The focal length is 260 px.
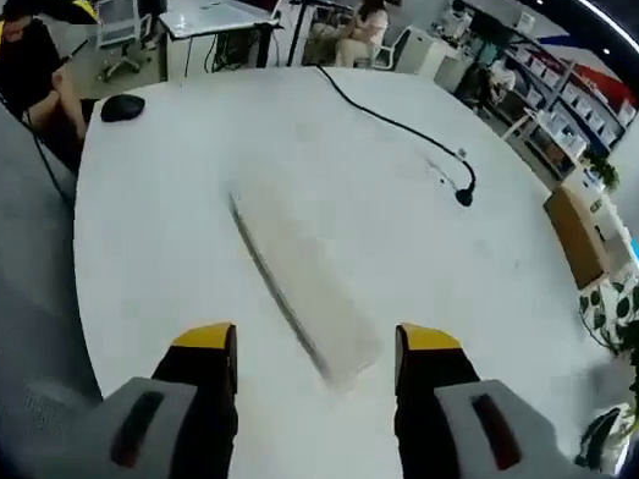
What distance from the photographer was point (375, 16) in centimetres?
145.3

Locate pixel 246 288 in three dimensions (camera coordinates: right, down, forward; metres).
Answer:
(-0.074, 0.051, 0.252)

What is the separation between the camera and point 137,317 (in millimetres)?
201

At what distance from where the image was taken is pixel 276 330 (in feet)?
0.78

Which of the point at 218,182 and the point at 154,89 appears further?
the point at 154,89

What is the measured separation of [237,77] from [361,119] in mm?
300

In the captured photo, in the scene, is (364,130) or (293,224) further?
(364,130)

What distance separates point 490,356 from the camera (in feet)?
0.89

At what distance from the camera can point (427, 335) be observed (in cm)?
9.5

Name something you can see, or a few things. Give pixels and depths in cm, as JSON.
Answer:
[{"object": "small plug", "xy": [463, 196], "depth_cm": 41.6}, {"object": "black computer mouse", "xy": [122, 108], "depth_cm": 32.1}]

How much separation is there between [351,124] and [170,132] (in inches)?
13.32

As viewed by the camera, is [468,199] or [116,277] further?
[468,199]

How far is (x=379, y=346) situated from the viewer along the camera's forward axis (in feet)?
0.83

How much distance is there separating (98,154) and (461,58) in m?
4.62

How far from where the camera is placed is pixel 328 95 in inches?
20.42

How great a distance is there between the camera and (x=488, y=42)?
95.04 inches

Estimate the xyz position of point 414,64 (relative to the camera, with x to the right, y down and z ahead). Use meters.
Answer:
(1.374, -2.403, 2.826)

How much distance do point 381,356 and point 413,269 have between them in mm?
123
